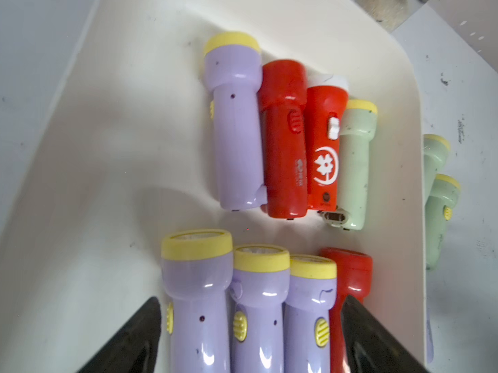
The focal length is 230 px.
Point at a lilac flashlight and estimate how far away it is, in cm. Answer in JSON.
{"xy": [261, 262], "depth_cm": 15.0}
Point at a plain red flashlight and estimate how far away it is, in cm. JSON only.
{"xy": [282, 93], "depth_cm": 18.3}
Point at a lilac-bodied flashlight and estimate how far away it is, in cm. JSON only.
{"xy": [232, 51], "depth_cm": 16.2}
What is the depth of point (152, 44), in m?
0.177
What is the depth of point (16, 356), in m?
0.121
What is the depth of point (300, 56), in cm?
23.6
